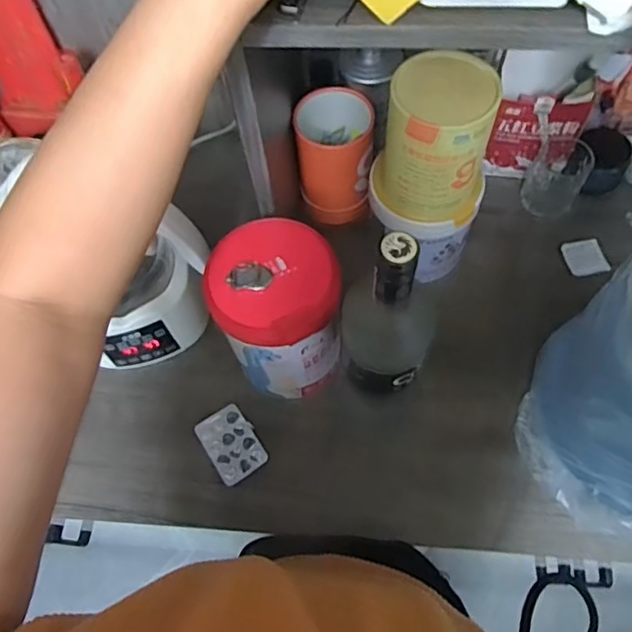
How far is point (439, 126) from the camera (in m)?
0.52
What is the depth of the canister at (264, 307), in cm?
59.5
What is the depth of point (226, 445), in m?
0.64
